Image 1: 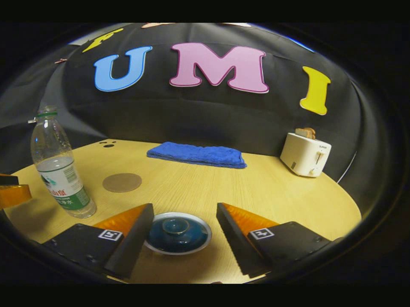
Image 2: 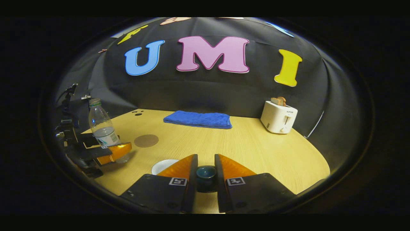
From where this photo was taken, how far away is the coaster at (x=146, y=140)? 0.351 m
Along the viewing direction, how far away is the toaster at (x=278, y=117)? 0.374 m
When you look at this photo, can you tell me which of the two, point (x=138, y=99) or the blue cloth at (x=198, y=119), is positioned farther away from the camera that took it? point (x=138, y=99)
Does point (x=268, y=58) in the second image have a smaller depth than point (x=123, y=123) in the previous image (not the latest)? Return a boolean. true
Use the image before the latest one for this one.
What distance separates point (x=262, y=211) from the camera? 0.239 m
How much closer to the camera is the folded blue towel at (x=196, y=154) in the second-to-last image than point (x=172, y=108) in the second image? 0.189 m
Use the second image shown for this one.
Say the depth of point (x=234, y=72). 0.505 m
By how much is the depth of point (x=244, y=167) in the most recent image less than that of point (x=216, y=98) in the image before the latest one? 0.428 m
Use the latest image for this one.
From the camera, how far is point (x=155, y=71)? 0.567 m
